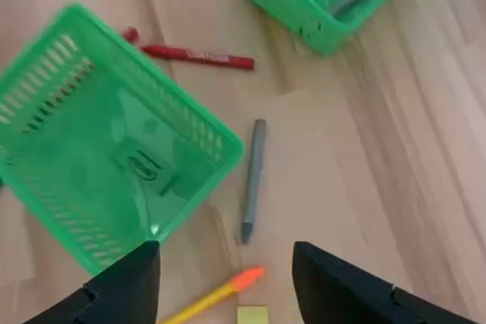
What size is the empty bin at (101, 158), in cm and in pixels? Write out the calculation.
Actual size ~ 11.3 cm
Edge pixels: (32, 212), (161, 71)
Size in the image = sqrt((161 - 32)**2 + (212 - 71)**2) = 191 px
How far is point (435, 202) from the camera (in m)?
0.240
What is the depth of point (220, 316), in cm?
24.4
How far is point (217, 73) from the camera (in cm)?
27.3
